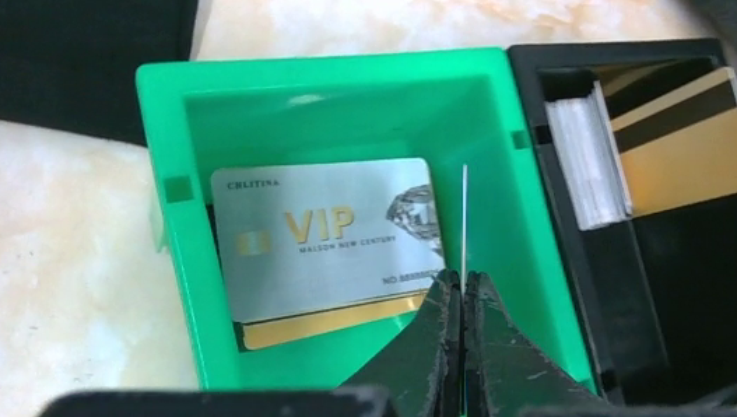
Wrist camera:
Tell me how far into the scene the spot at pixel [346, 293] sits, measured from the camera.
232 millimetres

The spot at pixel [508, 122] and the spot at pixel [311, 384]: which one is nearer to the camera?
the spot at pixel [508, 122]

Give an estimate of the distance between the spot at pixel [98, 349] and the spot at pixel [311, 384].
76 millimetres

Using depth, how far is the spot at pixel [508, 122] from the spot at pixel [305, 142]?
74 millimetres

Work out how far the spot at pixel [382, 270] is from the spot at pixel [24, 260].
123 millimetres

